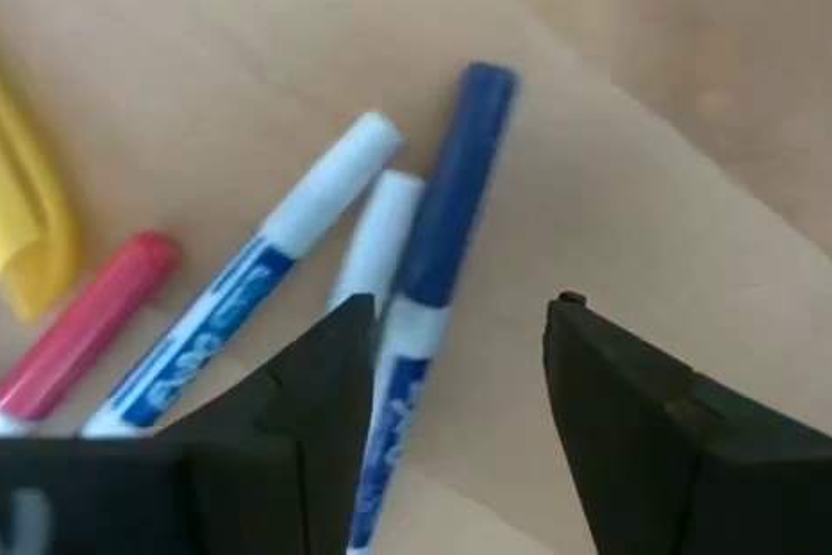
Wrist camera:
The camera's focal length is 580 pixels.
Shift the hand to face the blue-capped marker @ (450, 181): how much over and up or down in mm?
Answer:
3 millimeters to the left, 25 millimeters up.
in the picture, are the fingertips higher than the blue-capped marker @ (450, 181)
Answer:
No.
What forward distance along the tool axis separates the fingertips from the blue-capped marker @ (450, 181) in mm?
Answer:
16 millimeters.
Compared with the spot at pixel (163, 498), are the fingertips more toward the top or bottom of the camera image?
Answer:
Top.
